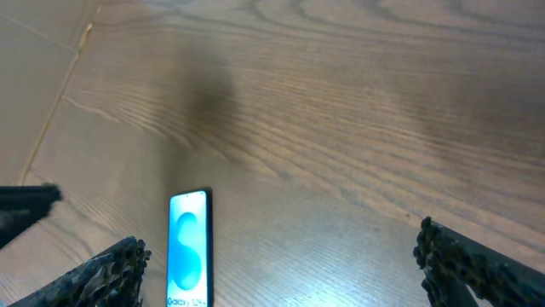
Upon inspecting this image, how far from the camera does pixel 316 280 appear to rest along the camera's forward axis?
0.968ft

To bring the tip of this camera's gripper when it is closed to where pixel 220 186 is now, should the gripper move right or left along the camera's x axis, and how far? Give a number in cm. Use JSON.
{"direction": "left", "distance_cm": 6.8}

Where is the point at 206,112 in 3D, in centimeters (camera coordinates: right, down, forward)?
(-10.0, -6.3, 43.6)

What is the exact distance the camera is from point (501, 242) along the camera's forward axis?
0.232 meters

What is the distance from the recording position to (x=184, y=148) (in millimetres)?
439

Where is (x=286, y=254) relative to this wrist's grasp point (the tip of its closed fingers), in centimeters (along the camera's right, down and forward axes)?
(1.9, 8.3, 22.3)

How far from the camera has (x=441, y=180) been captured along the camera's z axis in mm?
264

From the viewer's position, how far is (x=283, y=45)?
1.299 feet

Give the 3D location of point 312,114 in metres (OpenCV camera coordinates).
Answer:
(0.054, -0.047, 0.346)

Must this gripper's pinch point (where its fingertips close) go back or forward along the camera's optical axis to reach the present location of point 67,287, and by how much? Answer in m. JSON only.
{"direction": "back", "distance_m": 0.031}

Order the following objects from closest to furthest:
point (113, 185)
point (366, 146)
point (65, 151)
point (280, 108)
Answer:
1. point (366, 146)
2. point (280, 108)
3. point (113, 185)
4. point (65, 151)

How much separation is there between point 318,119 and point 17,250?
2.394 feet

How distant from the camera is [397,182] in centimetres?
28.2

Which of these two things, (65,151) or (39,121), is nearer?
(65,151)

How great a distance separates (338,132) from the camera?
325 millimetres

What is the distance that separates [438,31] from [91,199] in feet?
2.022

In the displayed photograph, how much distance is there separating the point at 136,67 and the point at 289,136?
15.52 inches

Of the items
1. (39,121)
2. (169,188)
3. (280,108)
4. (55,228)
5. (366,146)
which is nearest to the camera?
(366,146)

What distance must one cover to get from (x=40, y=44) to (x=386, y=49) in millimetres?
767

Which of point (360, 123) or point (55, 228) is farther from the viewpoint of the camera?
point (55, 228)

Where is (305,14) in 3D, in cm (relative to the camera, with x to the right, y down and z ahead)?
(5.0, -19.7, 39.2)

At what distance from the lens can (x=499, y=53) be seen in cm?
26.7

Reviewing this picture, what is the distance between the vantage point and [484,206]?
9.57 inches

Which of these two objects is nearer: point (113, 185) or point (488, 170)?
point (488, 170)

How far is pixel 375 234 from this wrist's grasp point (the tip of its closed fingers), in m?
0.219

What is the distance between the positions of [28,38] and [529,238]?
930 mm

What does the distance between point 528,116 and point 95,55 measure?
2.626 ft
